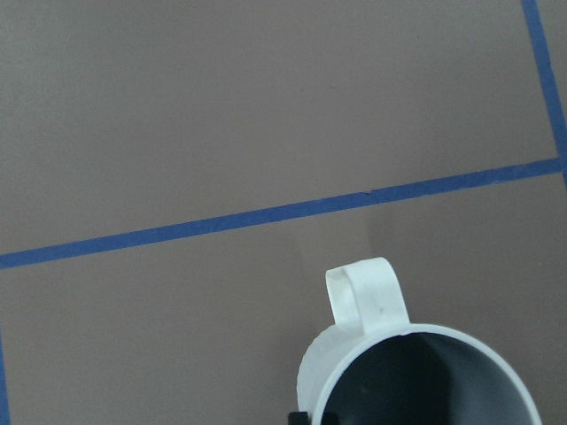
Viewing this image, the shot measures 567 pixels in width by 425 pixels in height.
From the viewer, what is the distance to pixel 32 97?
29.5 centimetres

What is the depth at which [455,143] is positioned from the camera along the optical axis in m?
0.277

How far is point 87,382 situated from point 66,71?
218 mm

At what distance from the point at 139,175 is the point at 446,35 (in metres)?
0.233

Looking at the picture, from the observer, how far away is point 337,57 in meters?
0.286

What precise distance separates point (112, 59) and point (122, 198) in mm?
101

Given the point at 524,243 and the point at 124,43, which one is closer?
the point at 524,243

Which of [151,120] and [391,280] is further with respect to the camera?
[151,120]

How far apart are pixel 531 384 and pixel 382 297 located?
15.0 cm

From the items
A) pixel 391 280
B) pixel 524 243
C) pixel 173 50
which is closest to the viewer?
pixel 391 280

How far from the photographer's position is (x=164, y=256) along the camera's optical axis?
11.07 inches

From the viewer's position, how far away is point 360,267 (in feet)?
0.645

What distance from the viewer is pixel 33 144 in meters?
0.292

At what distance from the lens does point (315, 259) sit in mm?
276

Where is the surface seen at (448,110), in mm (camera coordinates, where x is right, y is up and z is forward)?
(111, 71, 279)

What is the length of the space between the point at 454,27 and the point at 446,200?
0.121m

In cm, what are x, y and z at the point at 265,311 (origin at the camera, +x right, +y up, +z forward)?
(-1.2, -6.4, 27.5)

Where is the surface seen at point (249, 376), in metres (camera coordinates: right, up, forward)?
(-0.023, -0.107, 0.272)

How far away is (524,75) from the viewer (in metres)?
0.278

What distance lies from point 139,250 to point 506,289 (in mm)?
245

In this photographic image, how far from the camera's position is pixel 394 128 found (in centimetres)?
28.0

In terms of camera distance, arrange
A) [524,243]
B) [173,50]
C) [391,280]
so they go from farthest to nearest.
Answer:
[173,50], [524,243], [391,280]
